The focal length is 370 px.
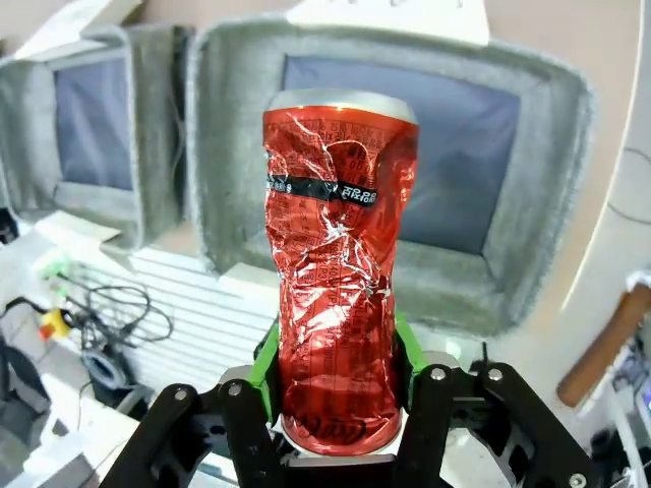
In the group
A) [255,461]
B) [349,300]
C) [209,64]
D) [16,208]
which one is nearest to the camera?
[255,461]

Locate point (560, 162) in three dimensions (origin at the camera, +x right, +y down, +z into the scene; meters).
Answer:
(0.174, -0.067, 0.222)

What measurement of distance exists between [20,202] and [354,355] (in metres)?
0.485

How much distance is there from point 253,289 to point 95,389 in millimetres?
734

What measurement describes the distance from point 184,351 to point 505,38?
26.03 inches

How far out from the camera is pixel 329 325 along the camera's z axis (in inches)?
4.49

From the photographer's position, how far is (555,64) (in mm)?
168

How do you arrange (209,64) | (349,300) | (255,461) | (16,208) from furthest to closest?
1. (16,208)
2. (209,64)
3. (349,300)
4. (255,461)

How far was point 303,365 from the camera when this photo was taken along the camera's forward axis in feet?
0.382

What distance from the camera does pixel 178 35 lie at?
11.40 inches

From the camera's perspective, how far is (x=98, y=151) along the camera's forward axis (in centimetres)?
38.1

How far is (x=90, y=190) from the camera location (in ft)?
1.332

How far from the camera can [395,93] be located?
0.267 meters

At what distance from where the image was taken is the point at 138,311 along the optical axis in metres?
0.617

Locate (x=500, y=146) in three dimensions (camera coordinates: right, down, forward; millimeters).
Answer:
(141, -84, 257)

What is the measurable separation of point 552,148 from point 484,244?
9.9 cm

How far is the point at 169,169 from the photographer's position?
0.316 meters

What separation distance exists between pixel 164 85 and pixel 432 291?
0.292m

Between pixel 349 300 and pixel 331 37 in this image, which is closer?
pixel 349 300

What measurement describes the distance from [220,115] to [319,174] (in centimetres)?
19.6

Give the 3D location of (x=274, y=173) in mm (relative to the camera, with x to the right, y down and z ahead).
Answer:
(-14, -25, 112)

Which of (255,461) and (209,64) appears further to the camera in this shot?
(209,64)
